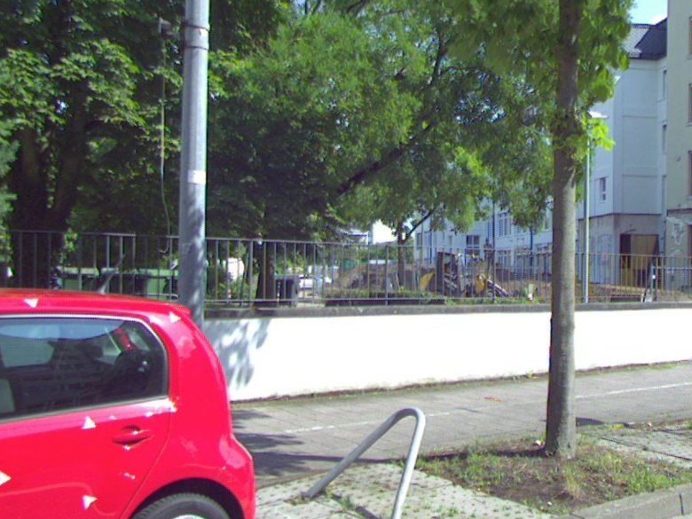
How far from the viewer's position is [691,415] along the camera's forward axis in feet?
30.8

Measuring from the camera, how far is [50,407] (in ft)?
16.3

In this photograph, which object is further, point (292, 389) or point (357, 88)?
point (357, 88)

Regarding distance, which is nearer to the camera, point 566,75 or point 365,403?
point 566,75

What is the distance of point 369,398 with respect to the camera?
10.1m

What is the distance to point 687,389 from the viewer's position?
439 inches

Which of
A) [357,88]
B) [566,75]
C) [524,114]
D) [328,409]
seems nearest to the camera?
[566,75]

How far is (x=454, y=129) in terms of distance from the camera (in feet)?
66.7

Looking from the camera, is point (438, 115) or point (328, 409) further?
point (438, 115)

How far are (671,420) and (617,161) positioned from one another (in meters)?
57.1

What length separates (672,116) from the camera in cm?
5179

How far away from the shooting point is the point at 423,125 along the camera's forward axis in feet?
66.1

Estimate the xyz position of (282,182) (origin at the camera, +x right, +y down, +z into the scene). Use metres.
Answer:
(-1.33, -1.58, 18.94)

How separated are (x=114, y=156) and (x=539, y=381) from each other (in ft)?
36.4

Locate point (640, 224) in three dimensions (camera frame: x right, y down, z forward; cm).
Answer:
(2158, -247, 6375)

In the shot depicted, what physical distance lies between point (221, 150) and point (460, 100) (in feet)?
26.4

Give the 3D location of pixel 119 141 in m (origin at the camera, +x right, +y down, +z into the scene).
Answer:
(-5.69, -2.87, 22.50)

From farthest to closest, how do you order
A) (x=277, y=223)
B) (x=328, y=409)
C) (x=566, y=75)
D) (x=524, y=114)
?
(x=524, y=114)
(x=277, y=223)
(x=328, y=409)
(x=566, y=75)

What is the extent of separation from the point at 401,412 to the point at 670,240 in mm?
46580

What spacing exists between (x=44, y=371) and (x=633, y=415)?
632 cm

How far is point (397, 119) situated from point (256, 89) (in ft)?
9.87

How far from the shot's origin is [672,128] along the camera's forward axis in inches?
2040

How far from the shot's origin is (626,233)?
69471mm
